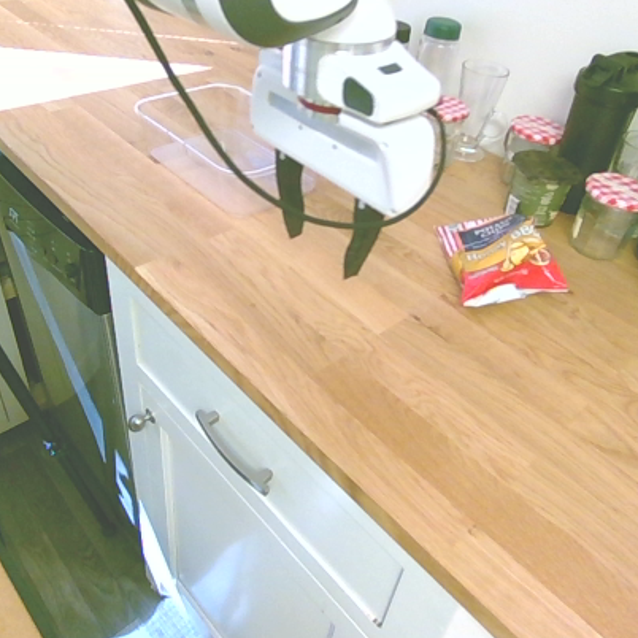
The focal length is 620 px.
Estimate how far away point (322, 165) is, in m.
0.540
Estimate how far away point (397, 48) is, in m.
0.481
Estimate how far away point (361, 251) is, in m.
0.564
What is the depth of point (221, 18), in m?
0.384
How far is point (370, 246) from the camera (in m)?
0.570
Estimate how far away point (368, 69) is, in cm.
45.3
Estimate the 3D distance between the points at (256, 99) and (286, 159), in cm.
6.2
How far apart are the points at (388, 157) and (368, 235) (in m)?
0.099
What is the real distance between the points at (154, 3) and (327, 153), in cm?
17.8
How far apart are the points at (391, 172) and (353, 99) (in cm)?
6.2
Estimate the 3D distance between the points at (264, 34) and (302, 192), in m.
0.239
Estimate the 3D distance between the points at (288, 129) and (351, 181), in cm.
8.6
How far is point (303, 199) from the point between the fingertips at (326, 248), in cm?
5.4
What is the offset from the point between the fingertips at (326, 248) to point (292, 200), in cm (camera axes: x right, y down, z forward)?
-3.3, -4.7, -0.7
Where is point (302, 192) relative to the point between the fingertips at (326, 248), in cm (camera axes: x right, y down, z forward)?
-2.4, -5.5, -0.3
